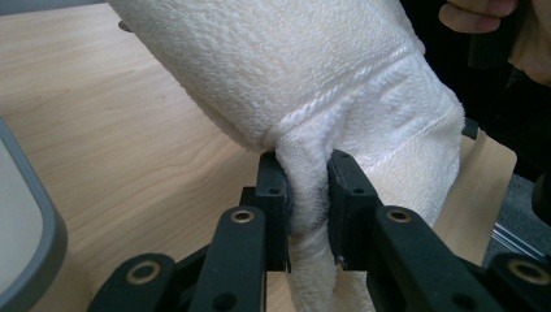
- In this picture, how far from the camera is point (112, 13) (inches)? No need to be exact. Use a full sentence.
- Looking through the camera, point (112, 13) is about 17 in away.
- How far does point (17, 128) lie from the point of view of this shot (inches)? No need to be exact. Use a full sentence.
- As far as I can tell, point (17, 128) is 10 in from the camera.
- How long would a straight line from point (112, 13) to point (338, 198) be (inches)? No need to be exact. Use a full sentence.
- Taking depth into account, point (112, 13) and point (338, 198) are 19 in apart.
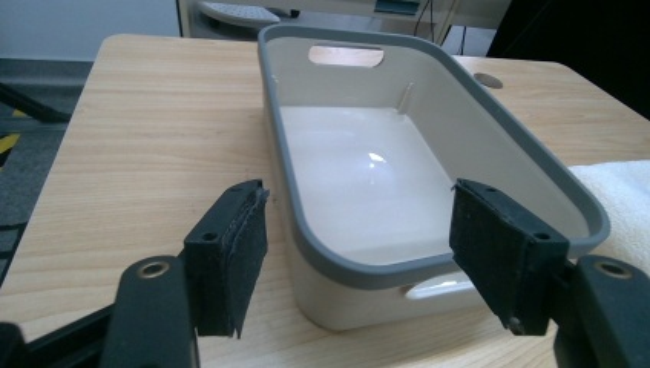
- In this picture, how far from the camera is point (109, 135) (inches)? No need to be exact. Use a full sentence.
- Looking through the camera, point (109, 135) is about 12 in away.
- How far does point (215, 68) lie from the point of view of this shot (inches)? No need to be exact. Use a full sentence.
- As far as I can tell, point (215, 68) is 16 in from the camera.
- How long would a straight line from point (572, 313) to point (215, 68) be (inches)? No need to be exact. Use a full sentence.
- Taking depth into account, point (572, 313) and point (215, 68) are 17 in apart.
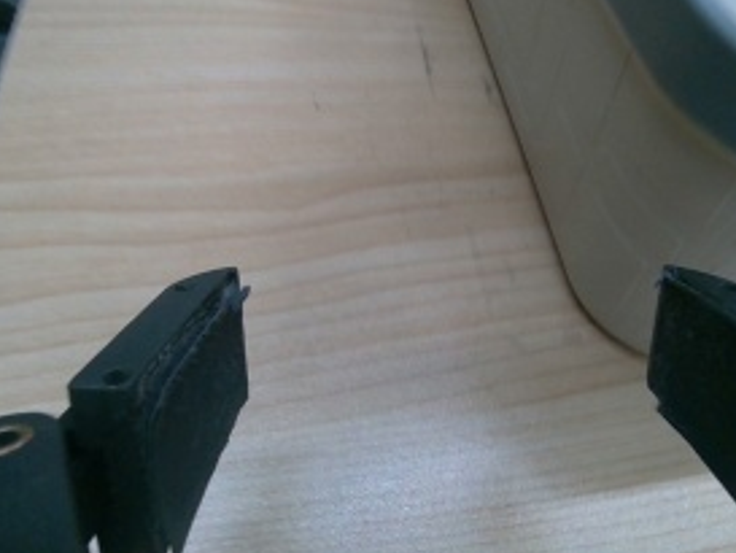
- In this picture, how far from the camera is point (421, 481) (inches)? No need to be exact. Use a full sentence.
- Looking through the camera, point (421, 481) is about 5 in away.
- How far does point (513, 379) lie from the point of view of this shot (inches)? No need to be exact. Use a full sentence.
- As far as I can tell, point (513, 379) is 6 in from the camera.
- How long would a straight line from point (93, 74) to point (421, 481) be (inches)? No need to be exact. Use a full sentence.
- Taking depth into account, point (93, 74) and point (421, 481) are 7 in apart.
